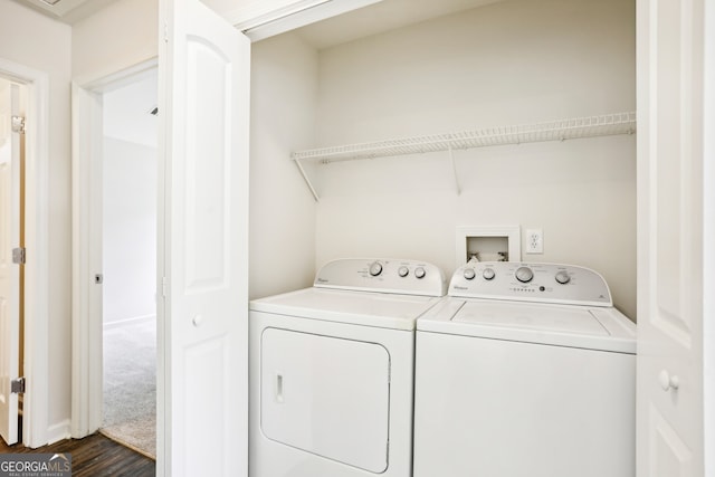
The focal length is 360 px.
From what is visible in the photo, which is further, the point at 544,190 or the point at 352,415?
the point at 544,190

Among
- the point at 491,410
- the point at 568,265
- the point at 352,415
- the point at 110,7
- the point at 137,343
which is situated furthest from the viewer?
the point at 137,343

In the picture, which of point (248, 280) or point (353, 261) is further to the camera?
point (353, 261)

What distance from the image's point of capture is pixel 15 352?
2.03 metres

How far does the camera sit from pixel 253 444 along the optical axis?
5.08 feet

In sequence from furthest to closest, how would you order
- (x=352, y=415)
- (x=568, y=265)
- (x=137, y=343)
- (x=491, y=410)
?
(x=137, y=343) > (x=568, y=265) > (x=352, y=415) > (x=491, y=410)

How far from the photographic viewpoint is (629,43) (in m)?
1.61

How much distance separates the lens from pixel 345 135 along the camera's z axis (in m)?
2.30

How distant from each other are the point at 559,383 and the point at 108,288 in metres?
5.17

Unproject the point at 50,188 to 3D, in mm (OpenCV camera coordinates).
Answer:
(-1742, -286, 2039)

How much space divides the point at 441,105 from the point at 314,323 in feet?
4.57

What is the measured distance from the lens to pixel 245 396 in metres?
1.51

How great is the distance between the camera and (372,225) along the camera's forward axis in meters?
2.20

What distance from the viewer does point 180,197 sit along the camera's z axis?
1.21m

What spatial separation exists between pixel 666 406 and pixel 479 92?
1628mm

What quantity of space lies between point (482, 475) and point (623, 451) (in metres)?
0.40

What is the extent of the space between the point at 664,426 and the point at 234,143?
5.13ft

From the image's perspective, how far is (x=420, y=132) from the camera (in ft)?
6.79

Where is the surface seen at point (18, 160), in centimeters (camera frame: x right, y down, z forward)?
(-194, -45, 205)

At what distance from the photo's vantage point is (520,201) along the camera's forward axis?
1.81 metres

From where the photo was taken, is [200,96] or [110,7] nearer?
[200,96]

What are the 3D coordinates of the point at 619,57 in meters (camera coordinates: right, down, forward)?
(1.19, -0.82, 1.63)

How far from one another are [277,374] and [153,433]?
1244 mm
